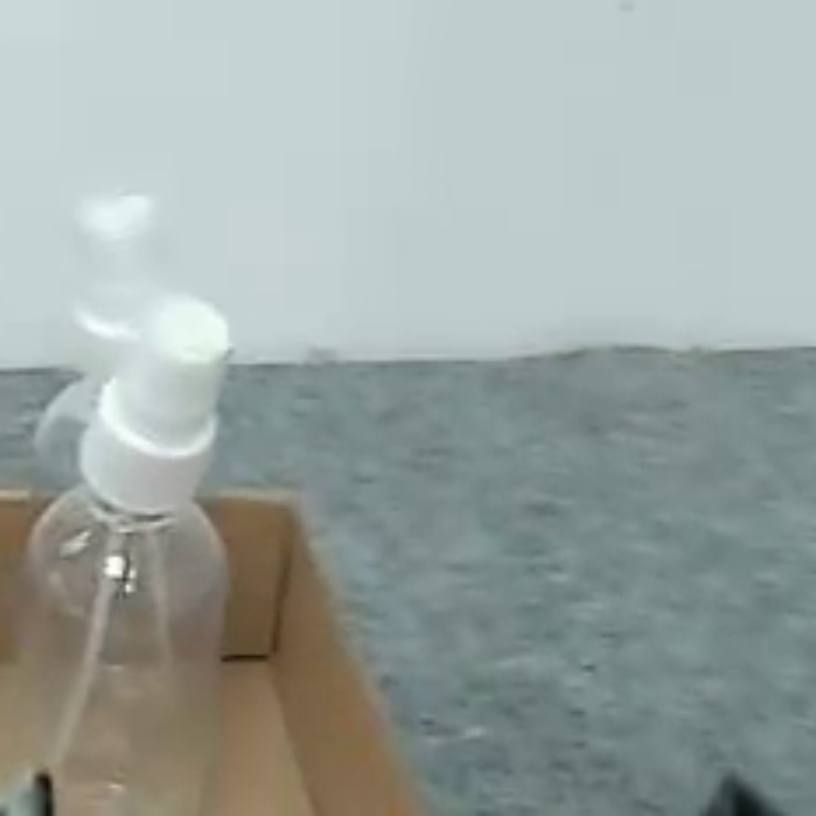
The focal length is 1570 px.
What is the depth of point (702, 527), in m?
0.518
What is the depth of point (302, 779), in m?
0.396
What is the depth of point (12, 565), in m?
0.399
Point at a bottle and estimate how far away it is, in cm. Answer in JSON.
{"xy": [124, 558], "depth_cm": 30.8}
